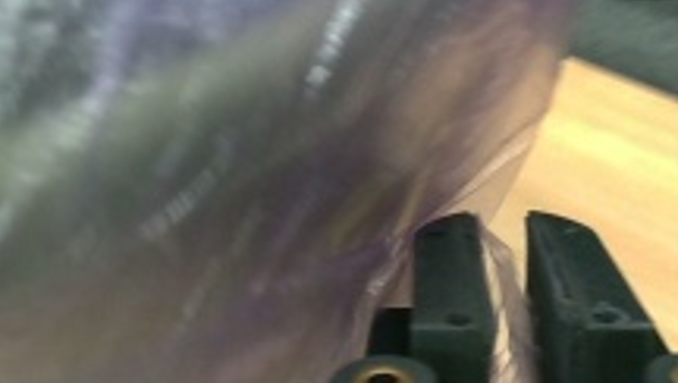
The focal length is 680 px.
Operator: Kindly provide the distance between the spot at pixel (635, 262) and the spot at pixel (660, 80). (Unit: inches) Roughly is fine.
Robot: roughly 50 inches
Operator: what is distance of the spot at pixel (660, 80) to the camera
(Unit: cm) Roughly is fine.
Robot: About 138 centimeters from the camera.
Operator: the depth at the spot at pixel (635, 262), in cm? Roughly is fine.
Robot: I'd say 28 centimeters.
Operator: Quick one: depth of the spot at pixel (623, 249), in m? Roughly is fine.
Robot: About 0.29 meters.
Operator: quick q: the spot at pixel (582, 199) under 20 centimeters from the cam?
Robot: nope
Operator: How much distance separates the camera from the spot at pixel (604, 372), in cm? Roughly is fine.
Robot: The depth is 7 centimeters.
